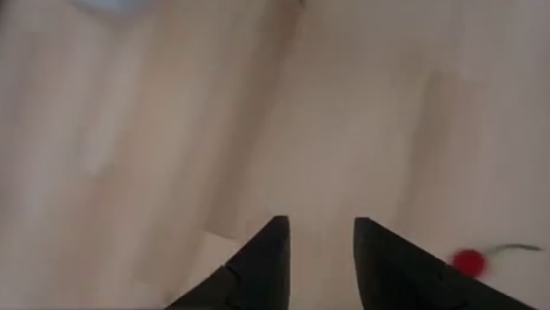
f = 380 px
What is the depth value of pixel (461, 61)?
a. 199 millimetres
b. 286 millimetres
b.
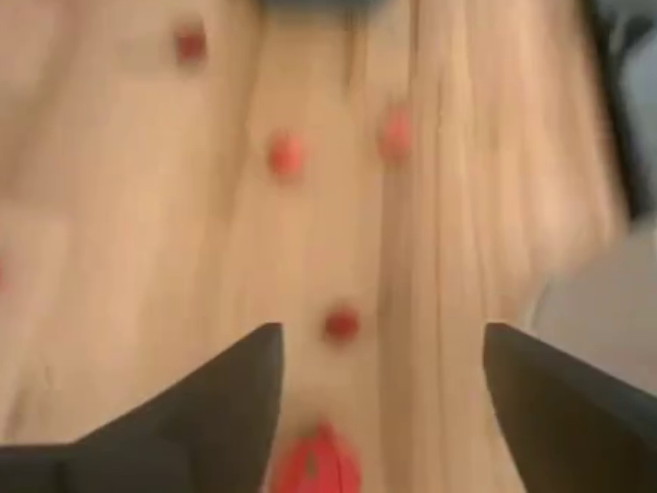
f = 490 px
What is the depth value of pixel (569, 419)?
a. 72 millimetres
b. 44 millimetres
a.
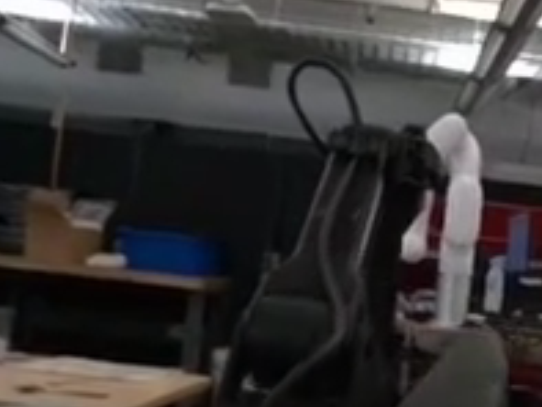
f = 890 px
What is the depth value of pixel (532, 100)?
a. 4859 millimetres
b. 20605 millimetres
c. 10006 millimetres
a.
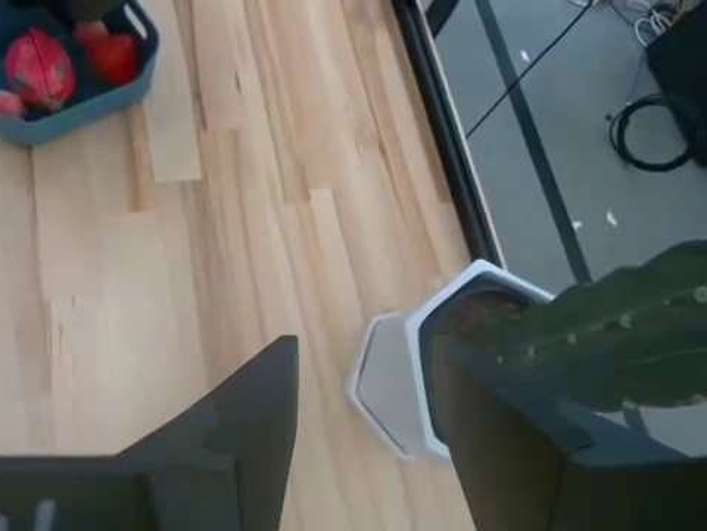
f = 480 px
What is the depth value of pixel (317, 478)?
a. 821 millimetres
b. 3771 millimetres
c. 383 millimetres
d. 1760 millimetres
c.
